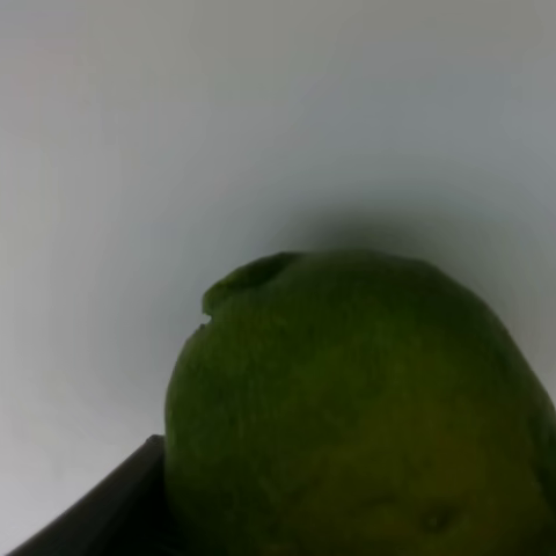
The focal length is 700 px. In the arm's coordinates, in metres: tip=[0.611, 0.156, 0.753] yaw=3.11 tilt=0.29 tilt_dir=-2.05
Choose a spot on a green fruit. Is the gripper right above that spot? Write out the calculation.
Green fruit: pixel (368, 405)
Where the gripper would land: (388, 452)
Offset right in the picture ≈ -0.008 m
Offset up in the picture ≈ 0.020 m
Picture right, in the arm's axes = (cos(yaw), sin(yaw)) = (cos(3.11), sin(3.11)) = (-1.000, 0.032)
Picture up, in the arm's axes = (-sin(yaw), cos(yaw)) = (-0.032, -1.000)
Move = offset right × picture right + offset up × picture up = -0.008 × (-1.000, 0.032) + 0.020 × (-0.032, -1.000) = (0.007, -0.020) m
New position = tip + move = (0.611, 0.156) + (0.007, -0.020) = (0.618, 0.136) m
Distance to move = √(0.007² + (-0.020)²) = 0.021 m
Lined up (within 0.02 m)? 0.021 ≥ 0.02, so no
